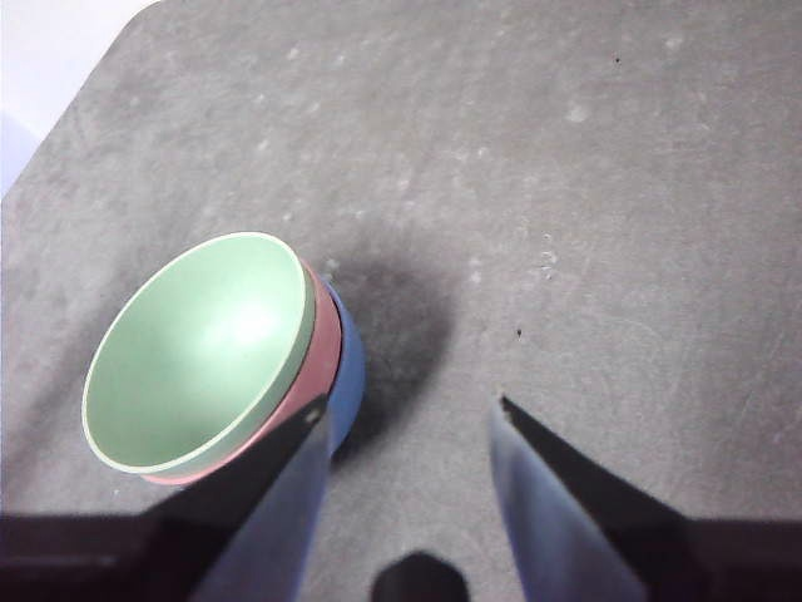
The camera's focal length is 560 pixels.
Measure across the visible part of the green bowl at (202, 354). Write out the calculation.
Physical size ≈ 14.3 cm
Opposite edges: (116, 468), (285, 243)
Apparent size = √((285 − 116)² + (468 − 243)²) = 281 px
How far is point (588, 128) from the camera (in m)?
0.42
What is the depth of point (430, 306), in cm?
39.7
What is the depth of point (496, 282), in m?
0.38
